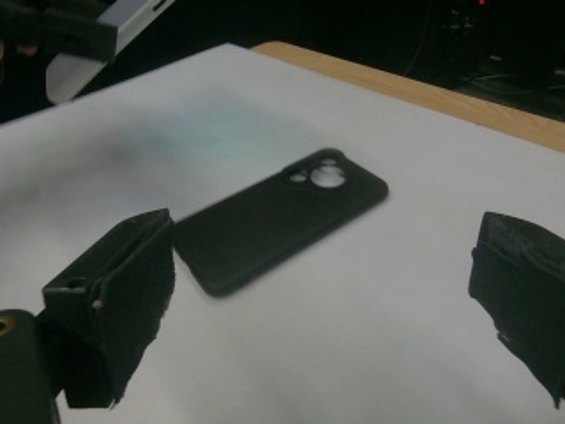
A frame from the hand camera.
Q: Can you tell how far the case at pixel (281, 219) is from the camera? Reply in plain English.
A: The estimated depth of the case at pixel (281, 219) from the camera is 281 mm.
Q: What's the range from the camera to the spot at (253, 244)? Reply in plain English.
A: The range from the camera to the spot at (253, 244) is 265 mm.
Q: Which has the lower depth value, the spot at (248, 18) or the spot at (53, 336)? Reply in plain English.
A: Of the spot at (248, 18) and the spot at (53, 336), the camera is closer to the spot at (53, 336).
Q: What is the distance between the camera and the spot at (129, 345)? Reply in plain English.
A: The camera depth at the spot at (129, 345) is 73 mm.
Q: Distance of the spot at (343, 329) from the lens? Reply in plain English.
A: The spot at (343, 329) appears at a camera distance of 223 mm.
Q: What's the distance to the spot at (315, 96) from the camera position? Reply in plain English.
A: In this image, the depth of the spot at (315, 96) is roughly 447 mm.
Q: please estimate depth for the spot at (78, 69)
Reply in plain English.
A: Relative to the camera, the spot at (78, 69) sits at a depth of 266 mm.
